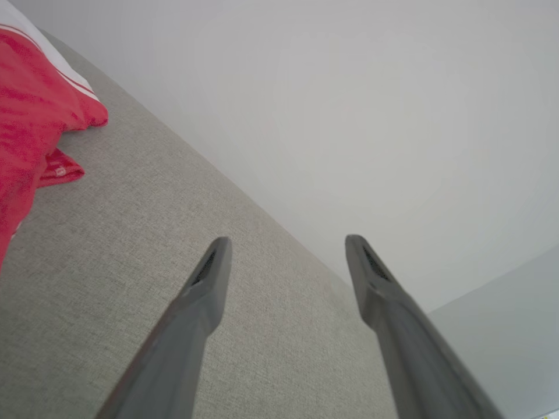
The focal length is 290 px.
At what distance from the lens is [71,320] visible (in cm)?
17.6

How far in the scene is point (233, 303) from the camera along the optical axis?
0.894 ft

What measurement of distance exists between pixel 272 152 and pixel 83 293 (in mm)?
418

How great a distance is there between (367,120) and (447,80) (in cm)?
15.6

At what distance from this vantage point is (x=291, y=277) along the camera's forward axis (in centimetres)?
37.5

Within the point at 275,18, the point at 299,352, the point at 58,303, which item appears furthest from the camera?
the point at 275,18

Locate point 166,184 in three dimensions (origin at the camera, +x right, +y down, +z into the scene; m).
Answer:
(-0.122, -0.027, 0.315)

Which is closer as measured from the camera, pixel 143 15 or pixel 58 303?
pixel 58 303

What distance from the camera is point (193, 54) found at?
474 mm

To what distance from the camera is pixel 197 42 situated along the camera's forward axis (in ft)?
1.528

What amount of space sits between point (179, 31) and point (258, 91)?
154 millimetres

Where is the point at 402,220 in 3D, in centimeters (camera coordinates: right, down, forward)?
(27.6, 2.5, 64.1)

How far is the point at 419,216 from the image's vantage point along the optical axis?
63.7cm

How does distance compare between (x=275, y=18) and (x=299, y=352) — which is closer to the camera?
(x=299, y=352)

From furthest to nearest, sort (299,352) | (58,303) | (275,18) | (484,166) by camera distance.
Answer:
(484,166), (275,18), (299,352), (58,303)

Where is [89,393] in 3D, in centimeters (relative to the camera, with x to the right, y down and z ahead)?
(-10.6, 10.2, 16.2)

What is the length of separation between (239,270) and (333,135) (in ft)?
1.128

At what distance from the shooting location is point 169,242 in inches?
10.38

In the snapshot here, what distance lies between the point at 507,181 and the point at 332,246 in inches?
15.99

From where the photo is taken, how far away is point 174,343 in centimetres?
6.8

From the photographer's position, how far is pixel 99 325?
0.185 meters

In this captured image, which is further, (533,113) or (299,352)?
(533,113)

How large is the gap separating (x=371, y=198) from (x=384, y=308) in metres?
0.565
